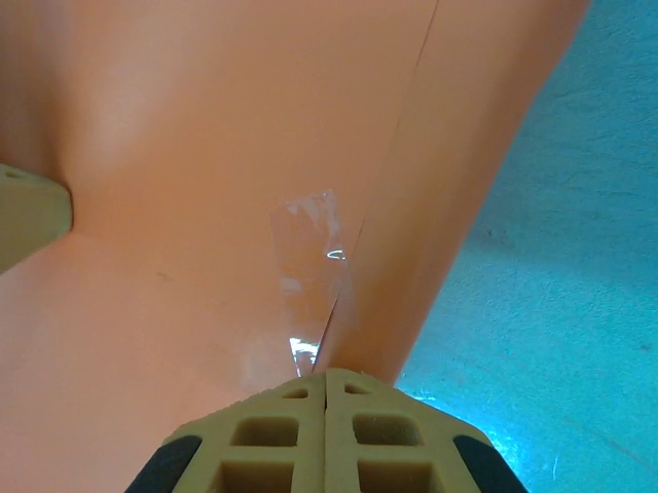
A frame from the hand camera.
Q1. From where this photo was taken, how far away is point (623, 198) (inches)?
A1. 5.1

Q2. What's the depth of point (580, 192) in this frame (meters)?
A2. 0.133

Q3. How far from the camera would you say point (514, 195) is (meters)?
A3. 0.140

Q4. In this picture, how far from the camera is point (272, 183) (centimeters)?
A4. 9.9

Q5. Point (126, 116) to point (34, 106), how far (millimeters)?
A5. 35

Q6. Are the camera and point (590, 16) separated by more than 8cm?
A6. Yes

